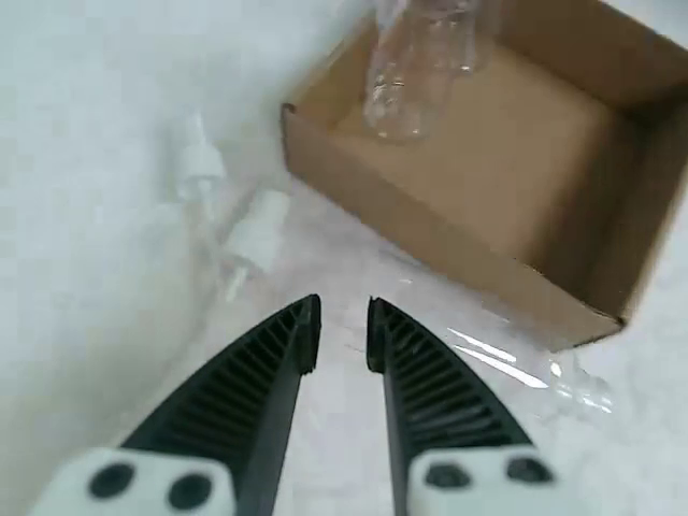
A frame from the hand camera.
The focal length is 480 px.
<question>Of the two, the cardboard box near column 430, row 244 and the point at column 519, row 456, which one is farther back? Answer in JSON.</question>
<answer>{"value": "cardboard box near column 430, row 244"}</answer>
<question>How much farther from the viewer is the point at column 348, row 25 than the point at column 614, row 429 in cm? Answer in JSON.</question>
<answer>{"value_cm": 8.2}</answer>
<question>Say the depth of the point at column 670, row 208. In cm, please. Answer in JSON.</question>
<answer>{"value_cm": 20.5}</answer>
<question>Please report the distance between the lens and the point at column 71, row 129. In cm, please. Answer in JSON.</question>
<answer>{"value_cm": 24.4}</answer>
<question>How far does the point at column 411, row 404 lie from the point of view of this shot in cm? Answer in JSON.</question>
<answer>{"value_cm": 9.6}</answer>
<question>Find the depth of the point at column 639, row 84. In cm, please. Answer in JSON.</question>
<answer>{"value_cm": 27.0}</answer>
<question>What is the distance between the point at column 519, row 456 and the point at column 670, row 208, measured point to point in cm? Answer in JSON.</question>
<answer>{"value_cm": 17.1}</answer>
